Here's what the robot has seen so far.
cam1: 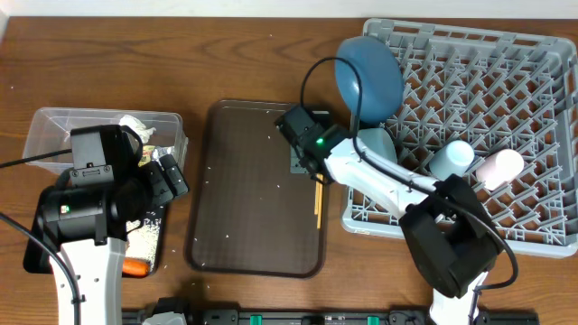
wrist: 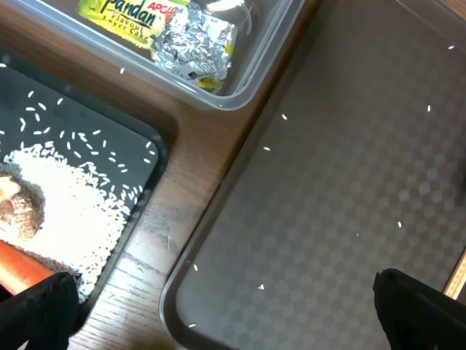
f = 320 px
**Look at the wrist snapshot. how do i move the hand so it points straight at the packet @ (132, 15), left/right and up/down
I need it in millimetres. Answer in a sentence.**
The gripper is lined up with the packet @ (132, 15) once it moves 79 mm to the left and 78 mm up.

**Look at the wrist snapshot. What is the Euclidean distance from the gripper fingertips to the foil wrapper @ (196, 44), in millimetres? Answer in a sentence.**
The separation between the fingertips and the foil wrapper @ (196, 44) measures 232 mm.

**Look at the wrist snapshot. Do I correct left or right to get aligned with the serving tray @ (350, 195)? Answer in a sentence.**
Relative to my fingers, the serving tray @ (350, 195) is on my right.

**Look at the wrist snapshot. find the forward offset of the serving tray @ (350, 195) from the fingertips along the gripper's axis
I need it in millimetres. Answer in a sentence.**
The approach depth from the fingertips to the serving tray @ (350, 195) is about 205 mm.

